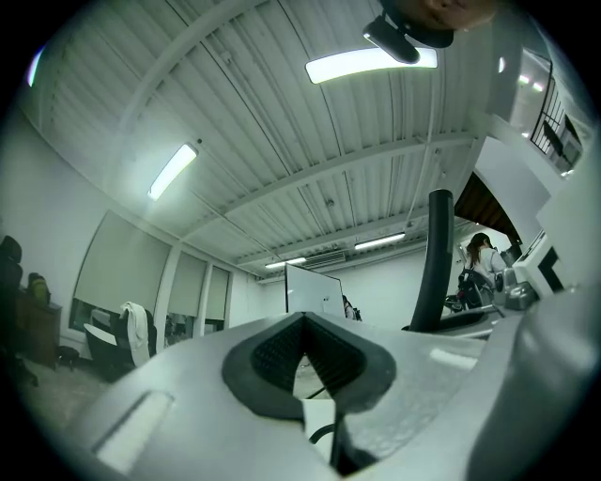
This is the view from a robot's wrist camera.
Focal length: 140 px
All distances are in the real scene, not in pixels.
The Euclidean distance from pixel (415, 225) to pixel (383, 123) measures 2.72 m.
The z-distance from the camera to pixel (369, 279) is 3.55 m.
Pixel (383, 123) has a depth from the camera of 1.20 m.
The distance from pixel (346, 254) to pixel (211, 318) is 3.98 m.
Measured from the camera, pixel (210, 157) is 1.42 m away.
